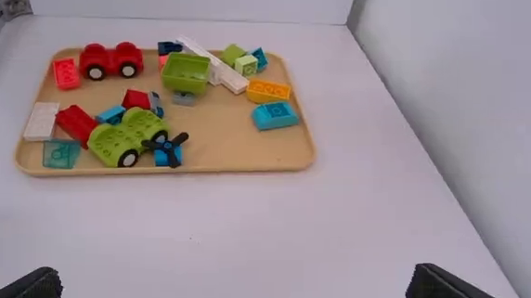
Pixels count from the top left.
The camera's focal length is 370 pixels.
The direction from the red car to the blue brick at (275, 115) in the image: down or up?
Down
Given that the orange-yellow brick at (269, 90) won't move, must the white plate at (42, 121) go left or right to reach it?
Right
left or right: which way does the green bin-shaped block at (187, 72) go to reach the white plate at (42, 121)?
Left
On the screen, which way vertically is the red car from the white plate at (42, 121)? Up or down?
Up
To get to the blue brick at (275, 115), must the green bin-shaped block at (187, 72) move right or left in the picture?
Right
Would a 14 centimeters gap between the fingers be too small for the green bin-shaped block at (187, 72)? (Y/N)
N
